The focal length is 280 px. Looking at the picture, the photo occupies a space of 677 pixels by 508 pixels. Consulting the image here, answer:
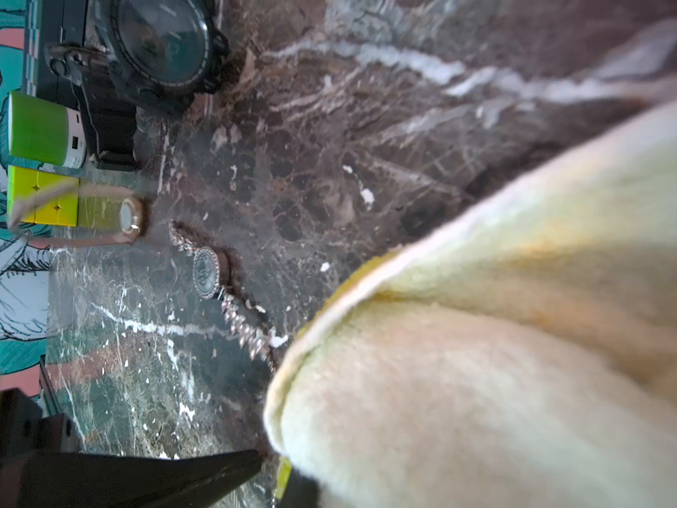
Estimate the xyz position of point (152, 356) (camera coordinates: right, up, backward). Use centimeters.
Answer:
(-13.4, -6.9, -19.6)

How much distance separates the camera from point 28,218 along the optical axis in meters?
0.301

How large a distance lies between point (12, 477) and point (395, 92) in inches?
5.92

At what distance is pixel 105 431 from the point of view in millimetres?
257

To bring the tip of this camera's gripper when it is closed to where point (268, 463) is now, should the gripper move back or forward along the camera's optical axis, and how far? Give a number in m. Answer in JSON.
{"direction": "forward", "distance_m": 0.029}

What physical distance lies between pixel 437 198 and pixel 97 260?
1.120 feet

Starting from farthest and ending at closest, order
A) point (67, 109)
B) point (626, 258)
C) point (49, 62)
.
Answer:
point (67, 109), point (49, 62), point (626, 258)

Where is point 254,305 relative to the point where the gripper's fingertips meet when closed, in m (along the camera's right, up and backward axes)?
(-0.035, 0.030, -0.036)

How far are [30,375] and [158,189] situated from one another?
57.8 centimetres

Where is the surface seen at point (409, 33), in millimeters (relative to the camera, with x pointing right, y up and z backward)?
(21, 62, -89)

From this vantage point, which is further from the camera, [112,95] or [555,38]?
[112,95]

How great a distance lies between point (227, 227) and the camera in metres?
0.144

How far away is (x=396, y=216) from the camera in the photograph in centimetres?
9.0

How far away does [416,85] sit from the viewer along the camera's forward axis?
0.087 meters

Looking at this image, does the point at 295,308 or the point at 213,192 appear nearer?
the point at 295,308

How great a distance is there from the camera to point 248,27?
5.37 inches

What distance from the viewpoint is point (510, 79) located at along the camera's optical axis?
73 millimetres

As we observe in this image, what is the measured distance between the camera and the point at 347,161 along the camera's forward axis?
0.101m

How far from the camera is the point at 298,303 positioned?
11.3 cm

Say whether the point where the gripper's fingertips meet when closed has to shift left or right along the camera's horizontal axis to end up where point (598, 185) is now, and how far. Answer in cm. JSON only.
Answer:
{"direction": "right", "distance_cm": 5.7}

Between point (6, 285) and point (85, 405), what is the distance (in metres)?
0.315

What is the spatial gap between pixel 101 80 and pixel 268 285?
0.599 feet

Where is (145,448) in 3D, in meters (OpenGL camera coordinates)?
(-0.144, -0.135, -0.201)

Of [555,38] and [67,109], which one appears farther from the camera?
[67,109]

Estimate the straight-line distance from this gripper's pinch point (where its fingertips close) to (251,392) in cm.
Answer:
5.2

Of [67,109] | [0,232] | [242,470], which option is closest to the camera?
[242,470]

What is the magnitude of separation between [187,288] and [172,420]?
3.27 inches
